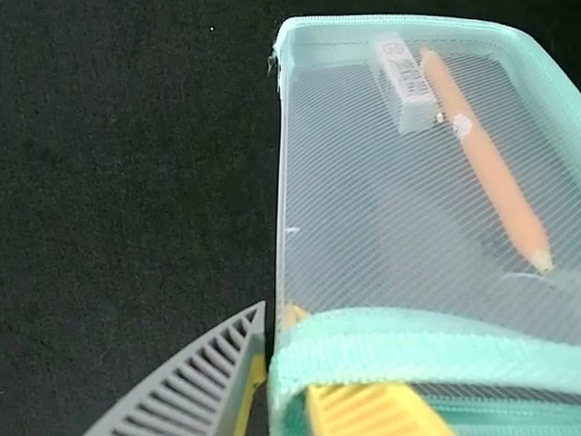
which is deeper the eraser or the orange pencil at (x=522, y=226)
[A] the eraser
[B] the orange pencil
A
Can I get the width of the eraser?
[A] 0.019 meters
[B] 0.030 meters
A
